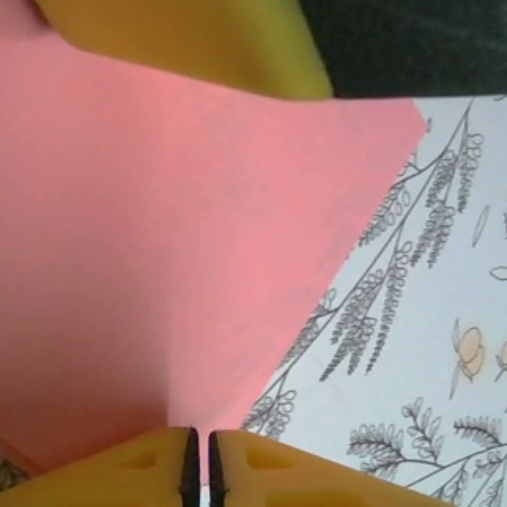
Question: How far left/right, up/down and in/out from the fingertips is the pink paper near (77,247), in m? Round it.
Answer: left by 0.02 metres, up by 0.03 metres, forward by 0.01 metres

